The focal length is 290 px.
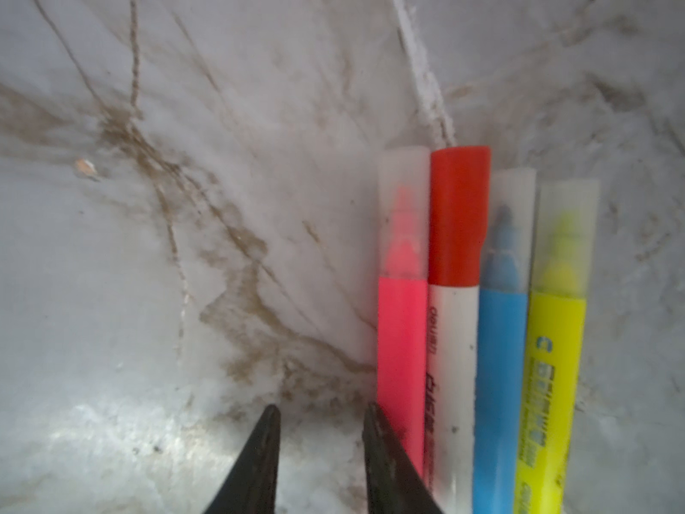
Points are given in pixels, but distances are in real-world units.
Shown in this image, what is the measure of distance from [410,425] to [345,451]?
0.028 meters

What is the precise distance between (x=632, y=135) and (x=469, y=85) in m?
0.066

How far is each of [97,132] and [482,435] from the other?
148 millimetres

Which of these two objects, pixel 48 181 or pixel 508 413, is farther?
pixel 508 413

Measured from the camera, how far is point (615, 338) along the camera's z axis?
0.396 ft

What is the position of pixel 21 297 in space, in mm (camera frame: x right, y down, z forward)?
(-94, 11, 77)

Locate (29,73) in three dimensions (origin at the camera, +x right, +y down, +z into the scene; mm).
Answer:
(-86, -47, 73)

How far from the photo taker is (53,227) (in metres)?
0.077

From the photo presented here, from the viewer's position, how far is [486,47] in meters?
0.098

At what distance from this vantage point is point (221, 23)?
0.081m

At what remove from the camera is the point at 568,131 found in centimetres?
10.7

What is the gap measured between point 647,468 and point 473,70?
6.59 inches

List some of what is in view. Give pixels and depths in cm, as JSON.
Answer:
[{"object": "pens", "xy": [501, 356], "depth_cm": 9.7}]

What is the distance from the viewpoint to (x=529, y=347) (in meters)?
0.106

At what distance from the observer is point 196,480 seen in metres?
0.093

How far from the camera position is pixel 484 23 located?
97 millimetres

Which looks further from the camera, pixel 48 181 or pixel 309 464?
pixel 309 464
